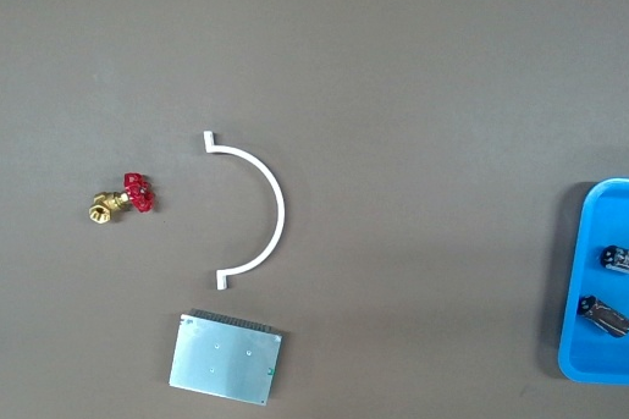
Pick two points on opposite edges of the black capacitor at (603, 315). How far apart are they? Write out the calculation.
True size ≈ 7.0 cm
Edge pixels: (579, 300), (627, 331)
Apparent size = √((627 - 579)² + (331 - 300)²) = 57 px
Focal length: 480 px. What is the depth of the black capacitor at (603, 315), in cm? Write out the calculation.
Depth = focal length × true size / apparent size = 480 × 7.0 / 57 = 58.9 cm
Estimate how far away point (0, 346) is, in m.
0.65
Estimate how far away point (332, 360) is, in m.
0.65
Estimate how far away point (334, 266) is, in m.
0.62
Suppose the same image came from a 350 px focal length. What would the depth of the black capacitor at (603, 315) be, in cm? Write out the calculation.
Depth = focal length × true size / apparent size = 350 × 7.0 / 57 = 43.0 cm
